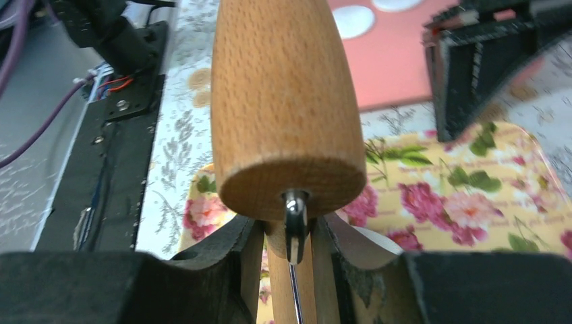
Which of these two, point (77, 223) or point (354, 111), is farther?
point (77, 223)

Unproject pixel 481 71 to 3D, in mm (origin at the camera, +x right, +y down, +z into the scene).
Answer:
(142, -69, 212)

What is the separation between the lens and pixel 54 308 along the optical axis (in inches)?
1.19

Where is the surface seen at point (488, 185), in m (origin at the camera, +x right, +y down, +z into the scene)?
(0.155, 0.016, 0.226)

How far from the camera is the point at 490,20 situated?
196mm

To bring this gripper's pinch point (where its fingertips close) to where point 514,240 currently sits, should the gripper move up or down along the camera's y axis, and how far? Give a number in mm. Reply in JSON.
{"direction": "down", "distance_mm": 34}

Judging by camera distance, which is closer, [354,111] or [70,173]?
[354,111]

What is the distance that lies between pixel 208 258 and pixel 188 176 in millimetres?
257

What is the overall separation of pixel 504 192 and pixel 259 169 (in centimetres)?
22.9

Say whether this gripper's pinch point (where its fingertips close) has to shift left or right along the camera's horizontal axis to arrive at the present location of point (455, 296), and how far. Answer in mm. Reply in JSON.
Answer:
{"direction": "right", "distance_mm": 18}

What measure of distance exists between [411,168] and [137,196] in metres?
0.279

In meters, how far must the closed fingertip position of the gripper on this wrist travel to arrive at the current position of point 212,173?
0.163

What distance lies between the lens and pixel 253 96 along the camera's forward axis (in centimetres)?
7.4

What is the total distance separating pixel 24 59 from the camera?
1.825 ft

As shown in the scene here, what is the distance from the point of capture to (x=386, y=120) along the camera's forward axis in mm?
284

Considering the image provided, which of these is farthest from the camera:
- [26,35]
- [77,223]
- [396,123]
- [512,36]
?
[26,35]

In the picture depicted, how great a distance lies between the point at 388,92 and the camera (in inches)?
11.69

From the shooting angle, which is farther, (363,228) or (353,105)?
(363,228)

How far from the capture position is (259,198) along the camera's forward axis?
0.080 metres

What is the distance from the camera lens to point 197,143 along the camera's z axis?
0.332 m

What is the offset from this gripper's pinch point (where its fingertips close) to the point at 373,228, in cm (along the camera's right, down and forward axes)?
(6.8, 3.2, 8.1)

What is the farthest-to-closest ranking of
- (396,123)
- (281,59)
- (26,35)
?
(26,35) > (396,123) > (281,59)

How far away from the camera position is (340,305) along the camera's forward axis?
0.209 ft

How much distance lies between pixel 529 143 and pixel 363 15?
0.238 meters

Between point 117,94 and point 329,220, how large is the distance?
0.412m

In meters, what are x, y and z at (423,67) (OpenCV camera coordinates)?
(0.140, -0.101, 0.301)
